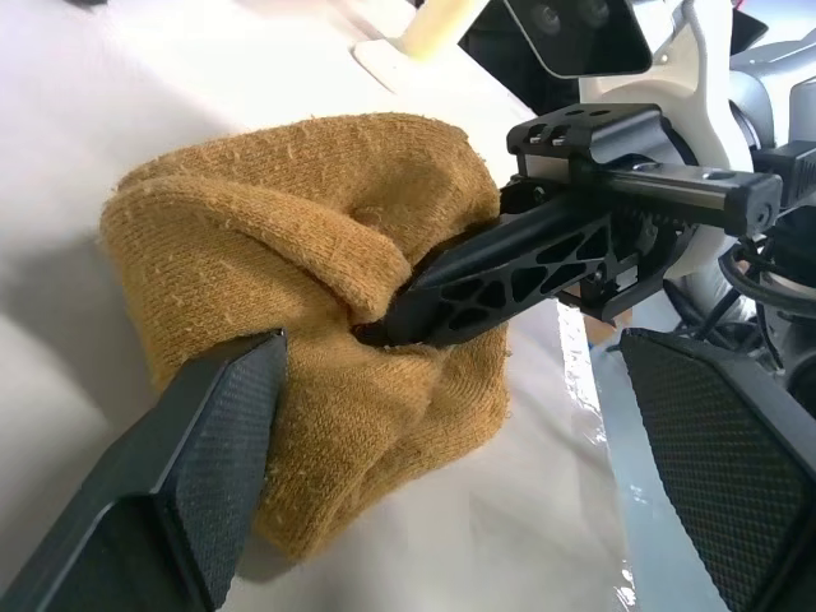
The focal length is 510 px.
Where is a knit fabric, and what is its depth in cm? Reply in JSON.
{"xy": [293, 228], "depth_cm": 9.5}
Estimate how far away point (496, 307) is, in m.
0.120
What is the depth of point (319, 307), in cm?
10.4
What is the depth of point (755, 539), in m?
0.063
